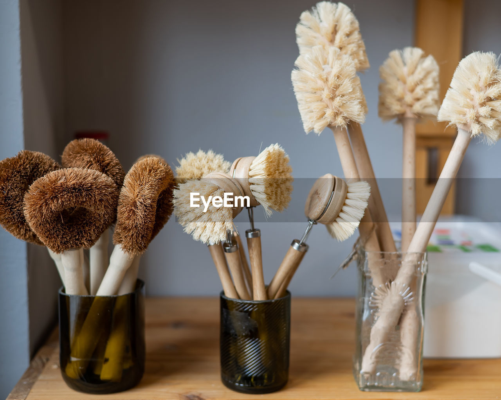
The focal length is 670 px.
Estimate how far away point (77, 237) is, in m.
0.626
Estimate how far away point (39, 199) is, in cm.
59.8
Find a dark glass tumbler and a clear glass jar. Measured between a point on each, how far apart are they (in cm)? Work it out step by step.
Dark glass tumbler: at (102, 341), depth ≈ 66.1 cm
Clear glass jar: at (389, 321), depth ≈ 67.5 cm
Offset in the image plane ≈ 28.7 cm
Depth offset = 67.5 - 66.1 = 1.4 cm
Distance = √(offset in the image plane² + depth offset²) = √(28.7² + 1.4²) = 28.7 cm
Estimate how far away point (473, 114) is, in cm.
62.6
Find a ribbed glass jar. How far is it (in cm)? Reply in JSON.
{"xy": [255, 343], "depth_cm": 66.5}
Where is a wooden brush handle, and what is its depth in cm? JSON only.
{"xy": [415, 245], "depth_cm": 67.5}
